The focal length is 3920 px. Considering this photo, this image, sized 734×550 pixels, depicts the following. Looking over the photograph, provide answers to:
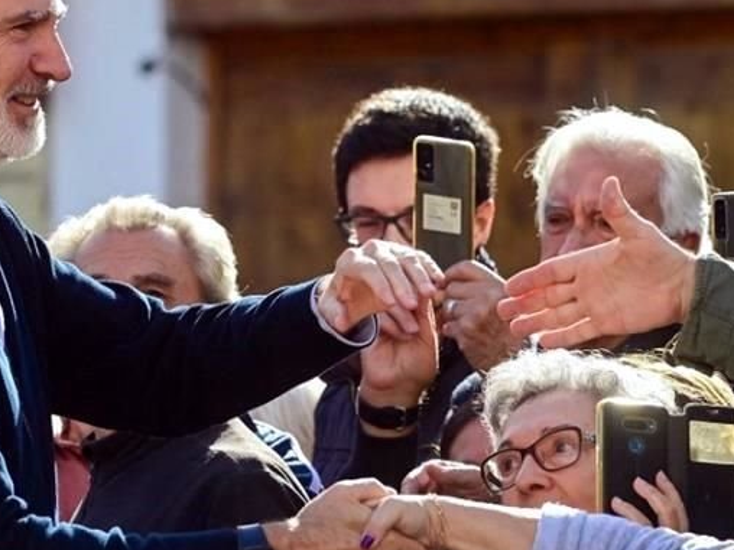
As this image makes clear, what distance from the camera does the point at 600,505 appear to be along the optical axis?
5275 mm

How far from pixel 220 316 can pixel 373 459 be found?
1.19 metres

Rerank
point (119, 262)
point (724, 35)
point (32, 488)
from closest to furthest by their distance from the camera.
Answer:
point (32, 488) → point (119, 262) → point (724, 35)

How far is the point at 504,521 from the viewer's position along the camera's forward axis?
16.3 ft

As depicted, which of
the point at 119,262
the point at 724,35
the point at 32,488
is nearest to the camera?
the point at 32,488

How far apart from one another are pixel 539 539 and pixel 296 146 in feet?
30.8

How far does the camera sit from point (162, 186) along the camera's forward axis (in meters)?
14.1

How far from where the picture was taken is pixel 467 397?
647cm

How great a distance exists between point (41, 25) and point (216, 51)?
9.10 metres

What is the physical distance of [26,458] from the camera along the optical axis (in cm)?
515

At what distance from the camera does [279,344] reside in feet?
18.0

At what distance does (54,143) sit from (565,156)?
24.4 feet

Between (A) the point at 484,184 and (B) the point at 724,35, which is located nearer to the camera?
(A) the point at 484,184

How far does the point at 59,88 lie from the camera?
558 inches

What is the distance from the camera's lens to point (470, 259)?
6.39 meters

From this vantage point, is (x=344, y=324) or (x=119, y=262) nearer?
(x=344, y=324)

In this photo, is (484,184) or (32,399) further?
(484,184)

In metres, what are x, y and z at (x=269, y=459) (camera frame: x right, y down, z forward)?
(-0.15, 0.29, 6.09)

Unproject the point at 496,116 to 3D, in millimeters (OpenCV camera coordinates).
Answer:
(457, -561, 13883)

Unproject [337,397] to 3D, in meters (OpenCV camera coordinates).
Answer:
(-0.06, 0.23, 7.39)

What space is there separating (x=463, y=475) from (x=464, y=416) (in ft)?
1.68

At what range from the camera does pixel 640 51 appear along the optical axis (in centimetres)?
1376

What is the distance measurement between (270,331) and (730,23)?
8.31 metres
